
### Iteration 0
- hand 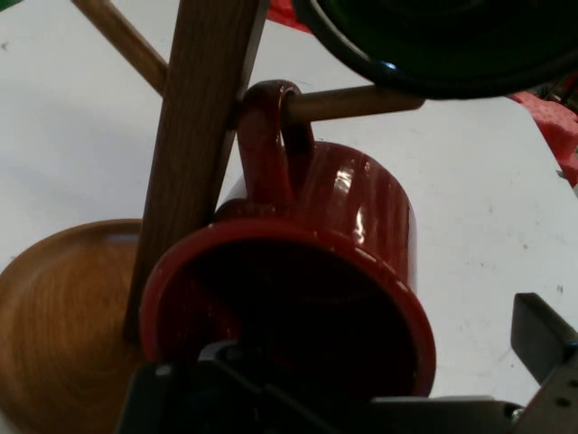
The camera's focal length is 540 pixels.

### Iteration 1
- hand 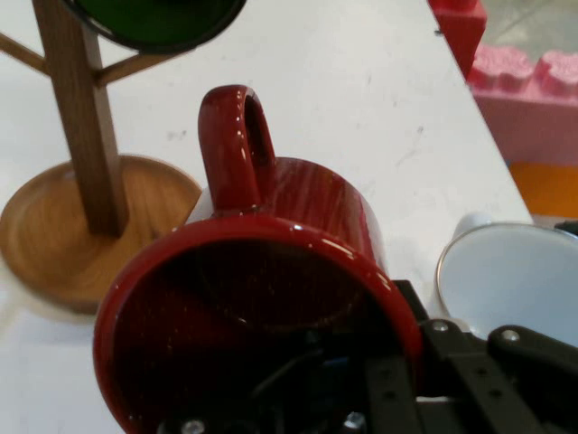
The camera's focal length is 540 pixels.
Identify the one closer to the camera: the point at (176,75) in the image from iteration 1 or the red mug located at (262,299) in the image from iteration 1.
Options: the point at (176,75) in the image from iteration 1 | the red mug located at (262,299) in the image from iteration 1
the red mug located at (262,299) in the image from iteration 1
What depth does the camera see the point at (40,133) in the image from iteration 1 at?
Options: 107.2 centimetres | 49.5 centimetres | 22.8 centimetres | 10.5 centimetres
49.5 centimetres

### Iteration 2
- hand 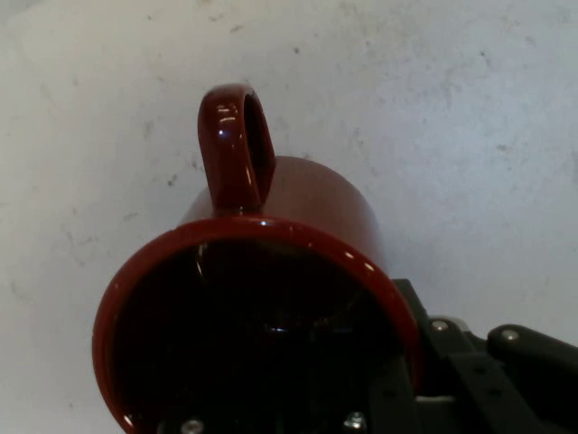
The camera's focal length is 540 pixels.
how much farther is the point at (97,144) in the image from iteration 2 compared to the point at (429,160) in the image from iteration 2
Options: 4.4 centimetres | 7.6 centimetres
4.4 centimetres
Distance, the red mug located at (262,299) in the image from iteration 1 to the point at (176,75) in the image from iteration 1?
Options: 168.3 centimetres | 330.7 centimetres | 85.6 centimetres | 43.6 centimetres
43.6 centimetres
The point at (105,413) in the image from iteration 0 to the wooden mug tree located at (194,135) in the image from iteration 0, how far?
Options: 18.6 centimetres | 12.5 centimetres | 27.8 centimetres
12.5 centimetres
